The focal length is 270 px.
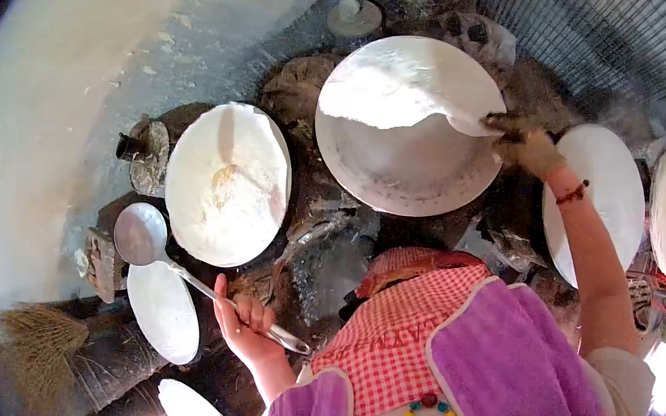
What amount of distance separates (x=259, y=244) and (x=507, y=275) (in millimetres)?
1134

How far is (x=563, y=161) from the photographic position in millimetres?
263

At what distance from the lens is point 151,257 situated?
34.9 centimetres

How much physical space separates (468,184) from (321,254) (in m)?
1.042

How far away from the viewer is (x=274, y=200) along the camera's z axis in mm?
536

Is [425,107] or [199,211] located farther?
[199,211]

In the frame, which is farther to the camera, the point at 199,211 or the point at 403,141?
the point at 199,211

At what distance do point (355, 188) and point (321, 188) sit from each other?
0.867ft

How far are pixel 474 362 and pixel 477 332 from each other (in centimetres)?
2.9

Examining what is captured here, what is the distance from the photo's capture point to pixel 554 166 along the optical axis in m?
0.272

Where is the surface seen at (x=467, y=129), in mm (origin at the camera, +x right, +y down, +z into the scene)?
(250, -151, 440)

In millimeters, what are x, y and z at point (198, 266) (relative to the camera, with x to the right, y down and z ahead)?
(-394, 163, 687)

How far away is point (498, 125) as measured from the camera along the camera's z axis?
34.1 cm

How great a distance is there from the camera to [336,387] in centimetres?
20.5

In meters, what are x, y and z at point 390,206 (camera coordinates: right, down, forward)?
(0.107, -0.003, 0.484)

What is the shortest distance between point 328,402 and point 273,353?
163mm

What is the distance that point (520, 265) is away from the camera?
81.0cm

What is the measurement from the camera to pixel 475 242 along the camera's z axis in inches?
45.84

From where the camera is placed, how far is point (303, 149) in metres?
0.642

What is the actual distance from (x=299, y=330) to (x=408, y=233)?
33.28 inches
